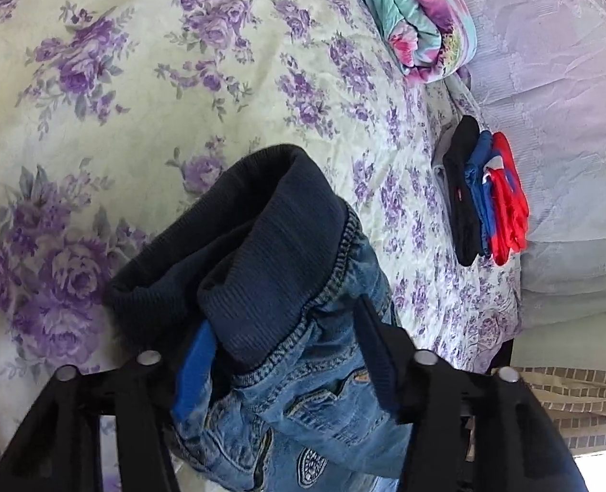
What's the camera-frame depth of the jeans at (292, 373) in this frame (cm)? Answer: It's about 11.5 centimeters away.
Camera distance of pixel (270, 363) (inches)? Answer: It's 4.1 inches away.
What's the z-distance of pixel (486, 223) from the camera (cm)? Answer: Maybe 48.6 centimeters.
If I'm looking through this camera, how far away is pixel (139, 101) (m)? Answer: It's about 0.102 meters away.
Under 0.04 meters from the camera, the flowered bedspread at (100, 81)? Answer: no
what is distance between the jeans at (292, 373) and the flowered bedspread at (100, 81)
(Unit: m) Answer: I get 0.147 meters.
